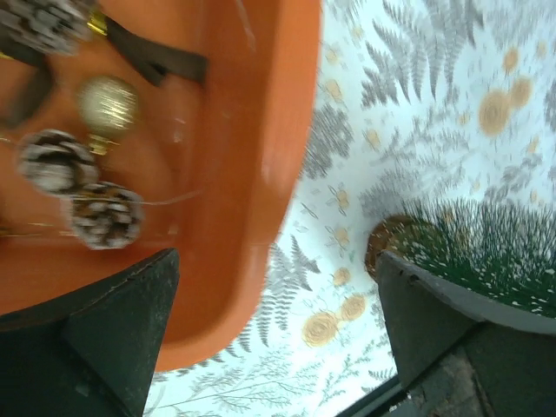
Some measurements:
Which side should I shove the gold ball from, right or left, so it slides out of the frame across the closer side edge? Right
If a banner gradually covered the image from the bottom up, which of the frosted pine cone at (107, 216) or the gold ball would be hidden first? The frosted pine cone
For the frosted pine cone to stay on its side of the gripper but get farther away, must it move left or right in the camera's view? Left
Does a leftward nudge carry the gold ball toward the centre or away from the centre of the image? Away from the centre
To slide the frosted pine cone toward the centre of the photo, which side of it should you push on, left or right? Left
